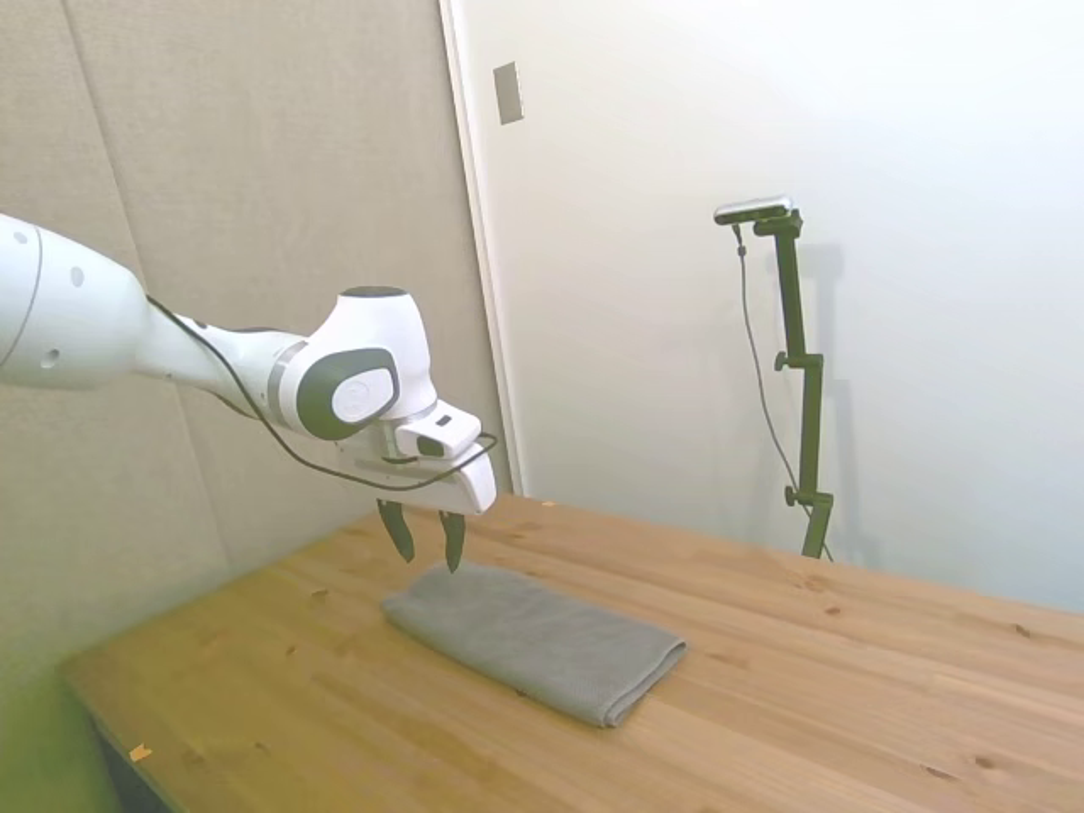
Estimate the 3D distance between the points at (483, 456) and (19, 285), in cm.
43.8
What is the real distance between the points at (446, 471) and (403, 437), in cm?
6.4
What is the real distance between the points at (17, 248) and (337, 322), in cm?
26.8
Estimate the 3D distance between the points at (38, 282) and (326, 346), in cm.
24.0
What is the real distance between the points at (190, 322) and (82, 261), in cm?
17.5
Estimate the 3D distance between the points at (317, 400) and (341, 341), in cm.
6.5
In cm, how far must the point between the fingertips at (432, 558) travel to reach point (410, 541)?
3.5
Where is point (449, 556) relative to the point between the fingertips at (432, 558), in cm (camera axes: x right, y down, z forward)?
2.6, -0.9, -3.2
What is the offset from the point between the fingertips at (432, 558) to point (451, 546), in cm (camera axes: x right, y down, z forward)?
2.9, -2.3, -4.1
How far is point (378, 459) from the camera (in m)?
0.78
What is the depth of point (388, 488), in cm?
78.5
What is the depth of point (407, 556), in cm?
83.7
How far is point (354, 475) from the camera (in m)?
0.80
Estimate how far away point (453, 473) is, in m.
0.74
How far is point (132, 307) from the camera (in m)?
0.47
